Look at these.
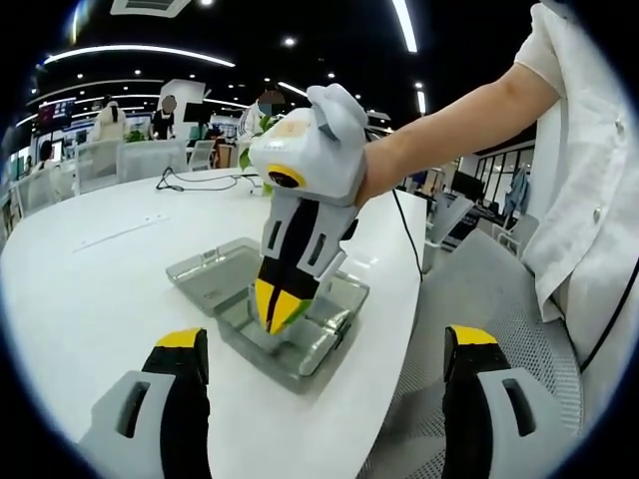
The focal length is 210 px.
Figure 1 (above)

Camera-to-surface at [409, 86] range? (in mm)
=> 3291 millimetres
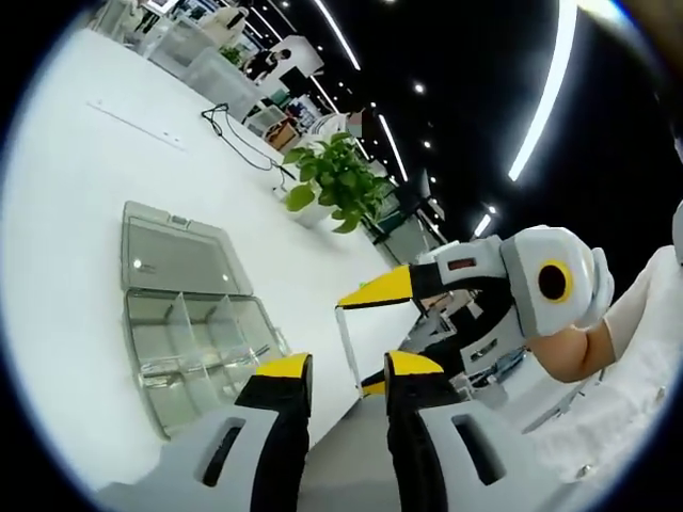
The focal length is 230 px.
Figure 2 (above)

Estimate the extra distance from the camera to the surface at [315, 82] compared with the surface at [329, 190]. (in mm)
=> 3592 millimetres
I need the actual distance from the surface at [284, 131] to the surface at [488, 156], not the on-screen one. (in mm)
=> 3767 millimetres
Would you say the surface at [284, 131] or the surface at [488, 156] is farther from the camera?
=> the surface at [284, 131]
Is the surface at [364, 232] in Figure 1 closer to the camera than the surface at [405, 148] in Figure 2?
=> yes
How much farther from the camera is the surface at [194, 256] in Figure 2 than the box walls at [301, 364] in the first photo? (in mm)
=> 31 millimetres
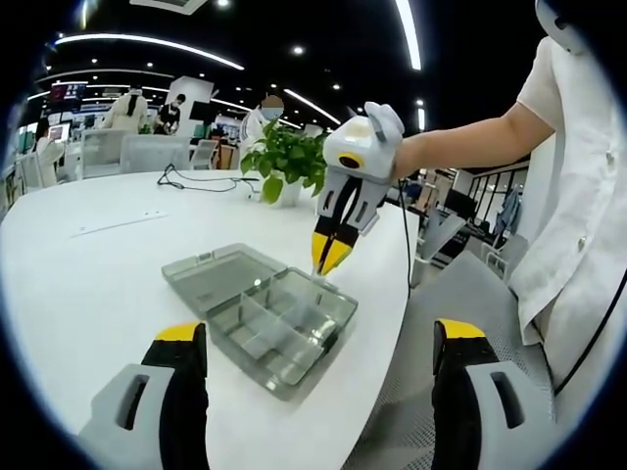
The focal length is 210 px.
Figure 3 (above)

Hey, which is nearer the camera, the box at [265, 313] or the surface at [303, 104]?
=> the box at [265, 313]
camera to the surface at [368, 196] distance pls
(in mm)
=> 232 millimetres
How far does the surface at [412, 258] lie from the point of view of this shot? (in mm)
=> 618 millimetres
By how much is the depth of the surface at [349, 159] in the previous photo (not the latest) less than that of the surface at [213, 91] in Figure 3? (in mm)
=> 3407 millimetres
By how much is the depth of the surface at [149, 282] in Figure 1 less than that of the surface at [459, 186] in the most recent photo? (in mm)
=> 4516 millimetres
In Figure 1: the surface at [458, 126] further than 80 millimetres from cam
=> yes
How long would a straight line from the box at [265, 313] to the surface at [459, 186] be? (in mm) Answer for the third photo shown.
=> 6274 millimetres
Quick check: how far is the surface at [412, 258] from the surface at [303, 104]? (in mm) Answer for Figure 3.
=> 5474 millimetres
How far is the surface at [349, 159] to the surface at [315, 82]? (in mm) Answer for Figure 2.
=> 5320 millimetres
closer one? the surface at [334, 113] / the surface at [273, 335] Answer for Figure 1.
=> the surface at [334, 113]
